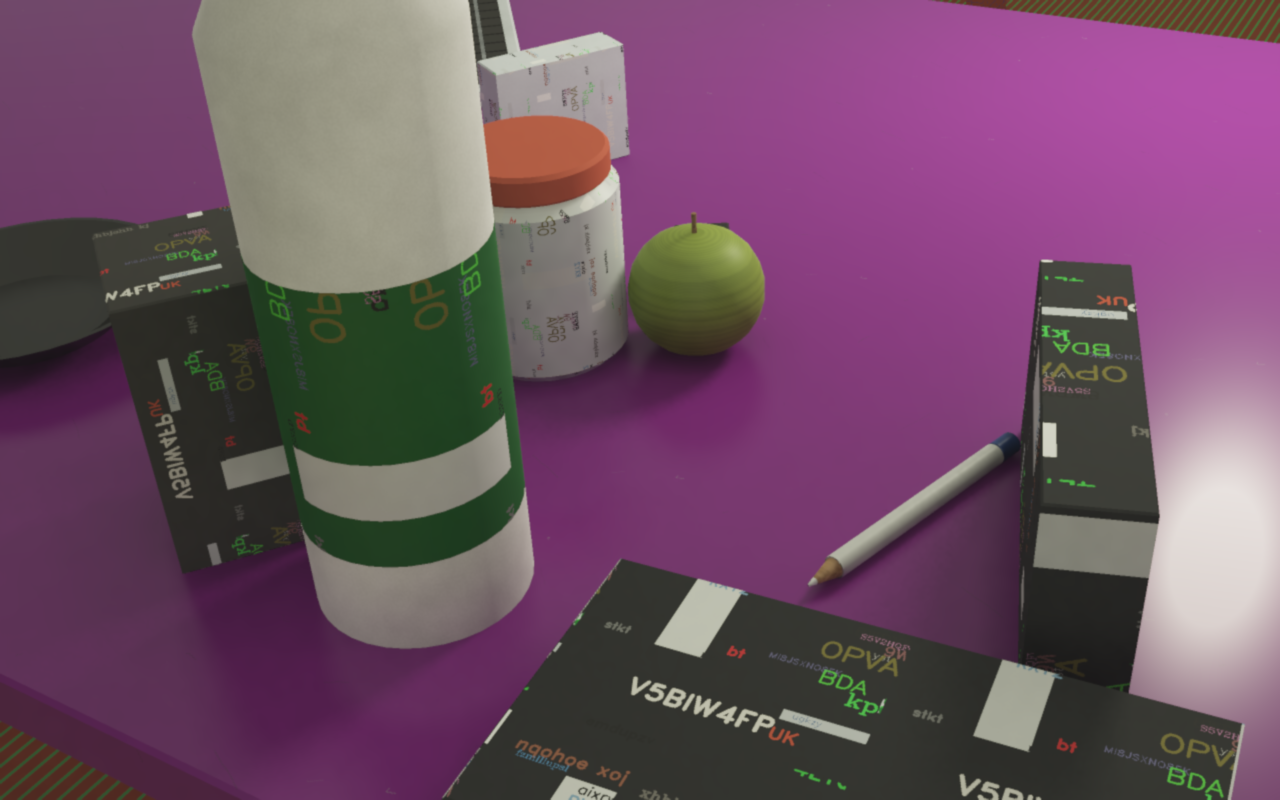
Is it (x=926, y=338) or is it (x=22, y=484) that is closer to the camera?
(x=22, y=484)

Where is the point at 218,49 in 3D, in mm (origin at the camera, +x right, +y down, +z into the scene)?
(-128, -106, 446)

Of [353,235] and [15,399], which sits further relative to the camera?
[15,399]

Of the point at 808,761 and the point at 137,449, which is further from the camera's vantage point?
the point at 137,449

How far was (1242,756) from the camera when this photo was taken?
19.55 inches

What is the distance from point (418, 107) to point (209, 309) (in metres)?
0.147

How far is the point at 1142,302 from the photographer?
75.3cm

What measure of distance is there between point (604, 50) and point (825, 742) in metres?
0.549

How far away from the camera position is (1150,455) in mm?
496

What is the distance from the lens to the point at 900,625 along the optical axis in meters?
0.560

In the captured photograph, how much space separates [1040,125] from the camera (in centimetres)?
94.9

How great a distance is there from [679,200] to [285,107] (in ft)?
1.503

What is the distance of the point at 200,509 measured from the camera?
59.5 cm

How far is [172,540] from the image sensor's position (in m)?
0.628

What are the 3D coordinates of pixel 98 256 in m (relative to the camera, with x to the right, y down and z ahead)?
(-0.213, -0.056, 0.579)

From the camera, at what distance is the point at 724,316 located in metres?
0.698

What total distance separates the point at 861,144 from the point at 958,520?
0.390m
